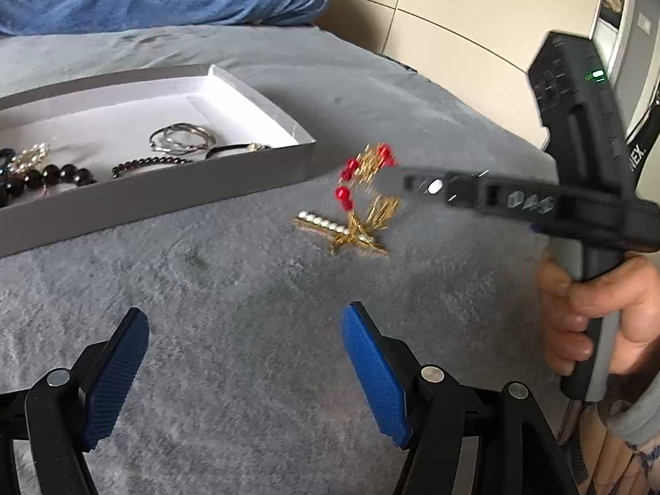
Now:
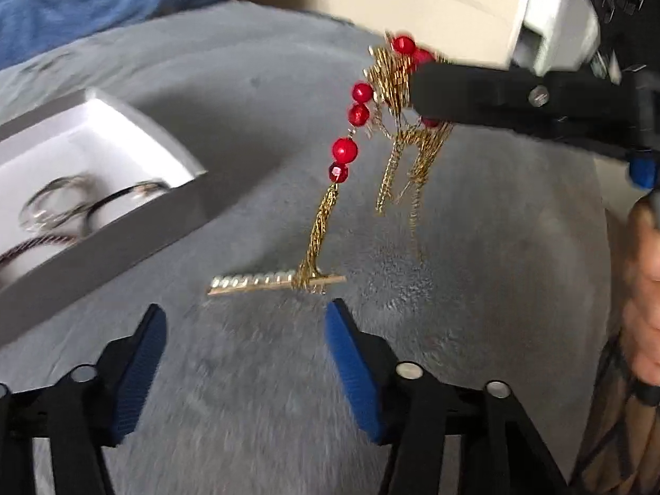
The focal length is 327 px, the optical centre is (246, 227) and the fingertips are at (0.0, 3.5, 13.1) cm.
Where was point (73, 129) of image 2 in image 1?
[189, 94]
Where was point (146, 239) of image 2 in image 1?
[265, 175]
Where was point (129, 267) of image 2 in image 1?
[243, 194]
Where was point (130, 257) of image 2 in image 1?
[246, 187]
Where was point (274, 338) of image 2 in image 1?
[347, 260]
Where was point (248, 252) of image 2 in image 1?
[331, 206]
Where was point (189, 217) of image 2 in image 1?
[294, 172]
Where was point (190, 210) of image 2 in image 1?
[295, 167]
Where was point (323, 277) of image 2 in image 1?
[372, 245]
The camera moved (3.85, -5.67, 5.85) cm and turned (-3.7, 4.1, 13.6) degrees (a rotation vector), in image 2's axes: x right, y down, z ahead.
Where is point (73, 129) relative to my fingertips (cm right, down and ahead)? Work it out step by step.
In image 1: (189, 94)
Lens distortion: too large to triangulate
Depth ≈ 26.6 cm
Right of the camera ≈ -16.3 cm
Down from the camera ≈ -9.2 cm
Offset = (right, down, depth) - fingertips = (-16.3, -9.2, 26.6) - (0.0, 3.5, 13.1) = (-16.3, -12.7, 13.5) cm
Between the fingers? no
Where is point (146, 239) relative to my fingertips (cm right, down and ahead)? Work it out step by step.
In image 1: (265, 175)
Lens distortion: small
Corrected for the turn = (265, 175) rotated by (3.7, -4.1, -13.6) degrees = (226, 153)
Parallax in y = 153 - 239 = -86 px
Pixels from centre = 153 - 227 = -74 px
Depth = (focal length * move down - pixels from centre * move ahead) / parallax = (327 * (-5.67) - (-74) * 5.85) / (-86) = (-1854.09 - (-432.9)) / (-86) = -1421.19 / (-86) = 16.5 cm
Right of the camera ≈ -5.2 cm
Down from the camera ≈ 0.6 cm
Offset = (right, down, depth) - fingertips = (-5.2, 0.6, 16.5) - (0.0, 3.5, 13.1) = (-5.2, -2.9, 3.4) cm
Between the fingers? no
